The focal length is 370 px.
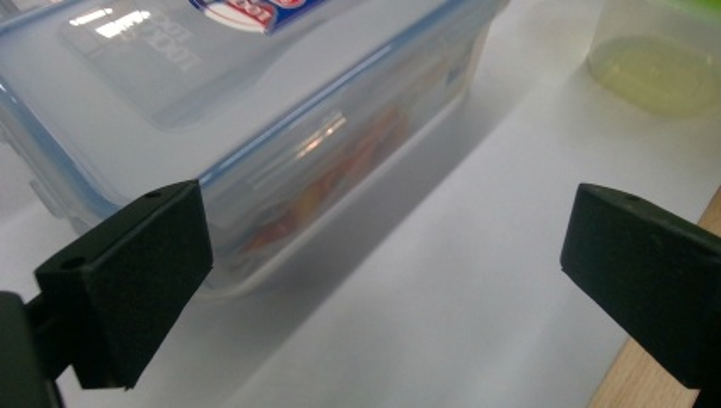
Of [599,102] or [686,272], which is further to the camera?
[599,102]

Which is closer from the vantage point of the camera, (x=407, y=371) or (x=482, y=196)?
(x=407, y=371)

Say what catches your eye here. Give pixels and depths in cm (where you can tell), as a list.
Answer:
- box [255, 102]
- round container [655, 58]: 21.6 cm

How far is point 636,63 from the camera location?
22.0 cm

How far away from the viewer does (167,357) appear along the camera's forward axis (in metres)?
0.132

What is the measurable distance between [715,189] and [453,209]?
126mm

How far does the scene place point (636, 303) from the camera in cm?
7.2

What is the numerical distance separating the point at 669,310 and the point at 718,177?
16.4 centimetres

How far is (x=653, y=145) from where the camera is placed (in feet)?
0.619

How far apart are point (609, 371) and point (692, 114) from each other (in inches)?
6.30

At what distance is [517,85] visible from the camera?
21.5 centimetres

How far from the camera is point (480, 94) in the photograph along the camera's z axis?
8.29 inches

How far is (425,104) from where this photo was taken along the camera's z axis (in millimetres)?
180

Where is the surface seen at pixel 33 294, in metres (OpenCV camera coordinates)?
(-0.131, 0.036, 0.147)

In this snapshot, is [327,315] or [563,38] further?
[563,38]

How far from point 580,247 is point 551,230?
0.262ft

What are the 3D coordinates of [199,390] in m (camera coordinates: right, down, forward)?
(-0.055, 0.064, 0.126)

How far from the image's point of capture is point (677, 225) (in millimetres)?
67
